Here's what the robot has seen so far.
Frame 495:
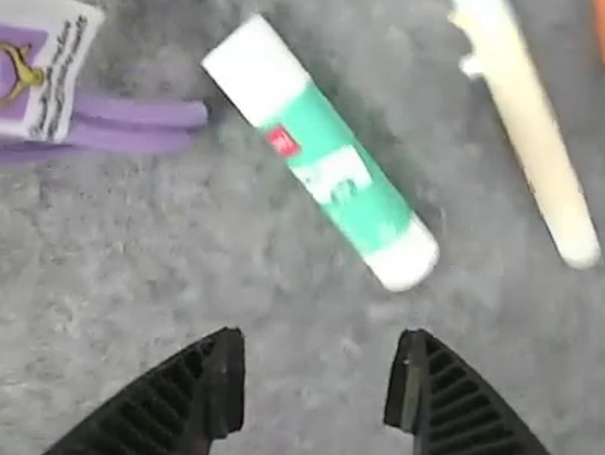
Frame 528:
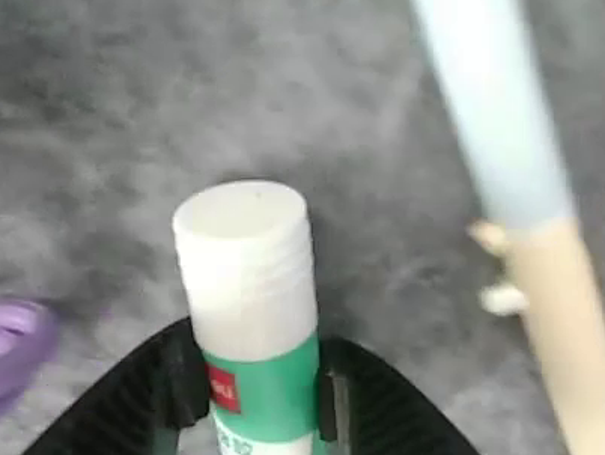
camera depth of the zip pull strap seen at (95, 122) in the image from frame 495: 17.4 centimetres
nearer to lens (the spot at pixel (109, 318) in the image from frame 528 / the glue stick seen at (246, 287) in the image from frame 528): the glue stick seen at (246, 287) in the image from frame 528
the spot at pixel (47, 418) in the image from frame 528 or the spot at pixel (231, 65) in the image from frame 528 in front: the spot at pixel (231, 65) in the image from frame 528
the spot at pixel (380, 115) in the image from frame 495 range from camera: 19.8 centimetres
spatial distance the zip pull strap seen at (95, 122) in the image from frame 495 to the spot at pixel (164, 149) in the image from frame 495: 2.4 centimetres
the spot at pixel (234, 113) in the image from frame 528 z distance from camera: 10.6 centimetres
